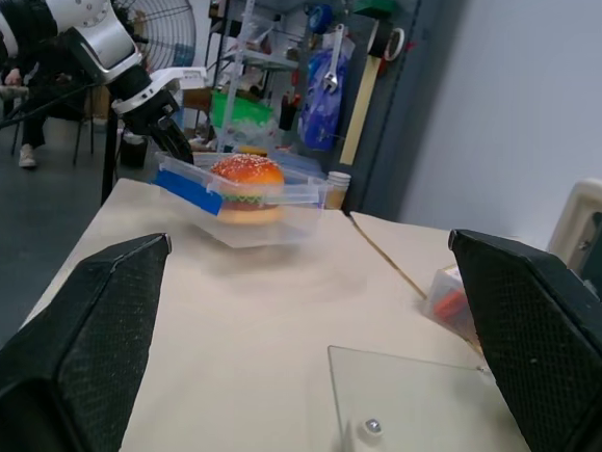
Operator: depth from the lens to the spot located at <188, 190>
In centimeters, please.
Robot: 42.1 cm
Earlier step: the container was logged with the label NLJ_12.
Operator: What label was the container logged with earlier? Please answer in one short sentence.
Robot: The container was logged with the label NLJ_12.
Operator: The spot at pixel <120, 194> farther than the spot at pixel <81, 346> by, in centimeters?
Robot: 51.0 cm
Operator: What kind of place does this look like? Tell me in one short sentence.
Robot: It looks like a workshop or lab with a pale-topped table.
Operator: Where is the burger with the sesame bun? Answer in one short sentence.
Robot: The burger is in the clear plastic container.
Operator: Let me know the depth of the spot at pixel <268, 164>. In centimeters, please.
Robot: 47.2 cm
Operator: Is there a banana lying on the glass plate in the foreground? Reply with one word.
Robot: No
